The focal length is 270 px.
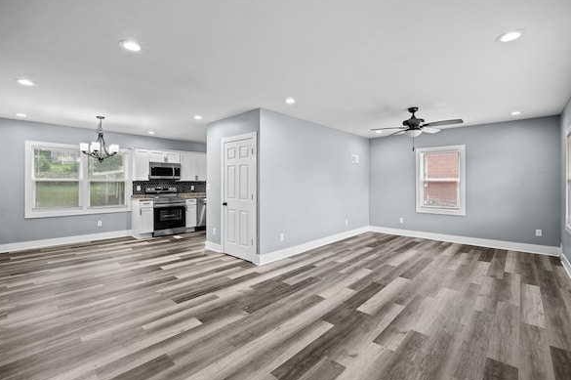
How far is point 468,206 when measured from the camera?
5667mm

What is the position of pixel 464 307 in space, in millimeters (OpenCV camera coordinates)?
(1939, 1268, 2860)

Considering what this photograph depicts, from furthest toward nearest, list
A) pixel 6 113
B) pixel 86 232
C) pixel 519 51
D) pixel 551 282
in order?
pixel 86 232 > pixel 6 113 > pixel 551 282 > pixel 519 51

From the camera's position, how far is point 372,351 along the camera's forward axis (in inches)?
84.2

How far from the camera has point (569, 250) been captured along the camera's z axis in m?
3.83

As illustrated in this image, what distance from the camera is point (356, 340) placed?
7.50 ft

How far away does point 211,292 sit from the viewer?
3.31 meters

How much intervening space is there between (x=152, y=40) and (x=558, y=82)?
462cm

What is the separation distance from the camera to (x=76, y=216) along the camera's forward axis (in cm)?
596

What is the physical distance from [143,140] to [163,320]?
5.61 m

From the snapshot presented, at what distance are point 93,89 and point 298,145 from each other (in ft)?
10.6

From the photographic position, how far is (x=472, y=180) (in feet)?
18.4

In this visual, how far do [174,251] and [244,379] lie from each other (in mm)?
3943

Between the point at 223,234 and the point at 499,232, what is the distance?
553 centimetres

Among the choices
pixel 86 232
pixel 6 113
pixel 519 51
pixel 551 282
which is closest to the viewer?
pixel 519 51

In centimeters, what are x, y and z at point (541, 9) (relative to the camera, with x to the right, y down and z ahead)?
(184, -130, 187)

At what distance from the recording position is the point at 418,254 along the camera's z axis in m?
4.90

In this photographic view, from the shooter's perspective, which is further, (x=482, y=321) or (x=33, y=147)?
(x=33, y=147)

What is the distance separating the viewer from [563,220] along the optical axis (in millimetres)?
4336

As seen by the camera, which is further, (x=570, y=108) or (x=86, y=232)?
(x=86, y=232)

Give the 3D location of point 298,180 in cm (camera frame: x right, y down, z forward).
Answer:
(25, -19, 508)

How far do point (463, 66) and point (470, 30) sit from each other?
77cm

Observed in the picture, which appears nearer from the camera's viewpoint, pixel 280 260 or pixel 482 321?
pixel 482 321
